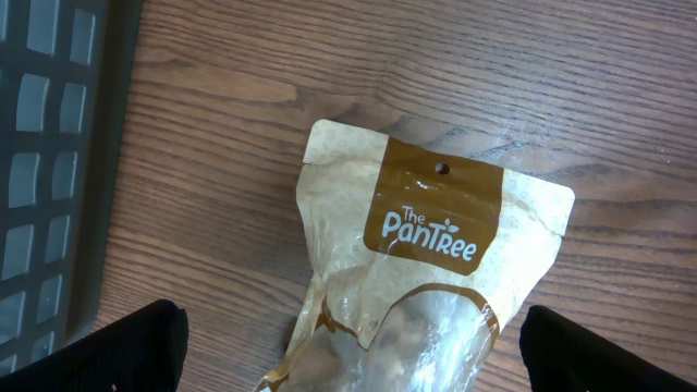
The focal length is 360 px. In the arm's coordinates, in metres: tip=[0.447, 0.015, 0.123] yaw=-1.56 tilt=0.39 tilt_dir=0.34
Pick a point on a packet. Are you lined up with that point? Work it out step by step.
Packet: at (437, 227)
Where the gripper would land: (370, 247)
Gap right in the image ≈ 0.034 m
Gap up in the image ≈ 0.011 m
Image right, in the arm's axes = (cos(yaw), sin(yaw)) = (cos(-1.56), sin(-1.56)) = (0.011, -1.000)
Image up, in the arm's axes = (-sin(yaw), cos(yaw)) = (1.000, 0.011)
Move = gap right × image right + gap up × image up = 0.034 × (0.011, -1.000) + 0.011 × (1.000, 0.011) = (0.011, -0.034) m
New position = tip + move = (0.447, 0.015) + (0.011, -0.034) = (0.458, -0.019) m
Length of the move = √(0.011² + (-0.034)²) = 0.036 m
Lined up (within 0.02 m)? 0.036 ≥ 0.02, so no
